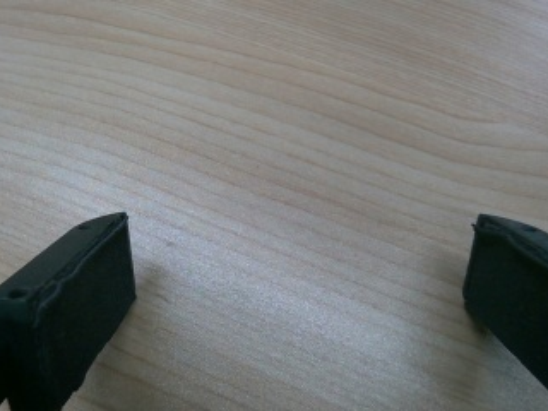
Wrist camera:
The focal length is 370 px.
Length of the straight line joining the point at column 268, row 146 and the point at column 76, row 266 (m)? A rough figure will do. Tell me briefly.
About 0.07 m.
How far is the point at column 89, row 238 from me, looking through this camera (m)? A rough figure will do. Tell me briefly.
About 0.07 m.
The point at column 351, row 172 is how far from the point at column 89, row 238 (m)? A rough figure will do. Answer in a sentence.
My estimate is 0.08 m.
